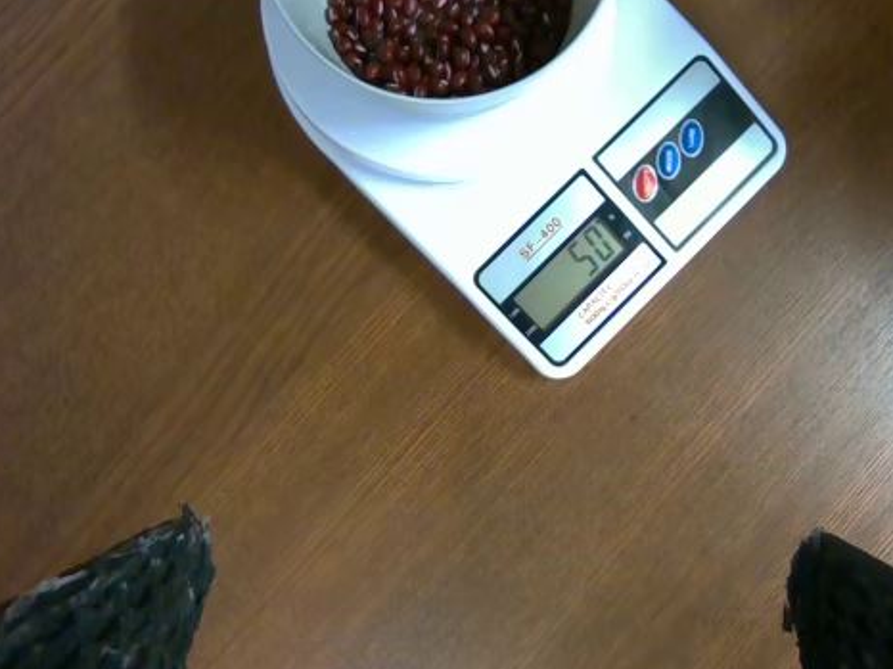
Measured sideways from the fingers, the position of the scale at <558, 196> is 0.021m right.
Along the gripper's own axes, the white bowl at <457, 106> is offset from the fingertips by 0.018m left, 0.051m up and 0.153m forward.
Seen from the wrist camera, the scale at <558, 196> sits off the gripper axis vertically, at 0.010m up.
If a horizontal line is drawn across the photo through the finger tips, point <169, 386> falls above it.
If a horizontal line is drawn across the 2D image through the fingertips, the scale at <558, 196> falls above it.
